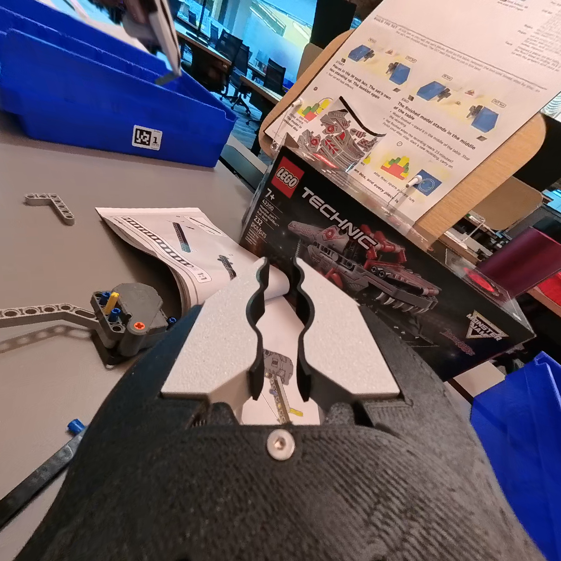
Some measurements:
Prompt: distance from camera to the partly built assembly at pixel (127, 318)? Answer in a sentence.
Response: Seen from the camera, the partly built assembly at pixel (127, 318) lies at a depth of 15.9 centimeters.

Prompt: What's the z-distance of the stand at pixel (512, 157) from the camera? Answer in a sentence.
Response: Measured from the camera, the stand at pixel (512, 157) is 27.2 centimeters away.

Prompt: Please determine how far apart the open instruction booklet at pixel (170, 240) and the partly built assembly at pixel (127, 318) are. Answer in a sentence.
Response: The segment joining the open instruction booklet at pixel (170, 240) and the partly built assembly at pixel (127, 318) has a length of 9.9 centimeters.

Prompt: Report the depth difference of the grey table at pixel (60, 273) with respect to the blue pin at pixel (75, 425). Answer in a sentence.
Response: Compared with the blue pin at pixel (75, 425), the grey table at pixel (60, 273) is farther from the lens by 6.0 centimeters.

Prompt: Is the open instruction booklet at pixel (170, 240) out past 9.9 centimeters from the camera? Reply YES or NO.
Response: YES

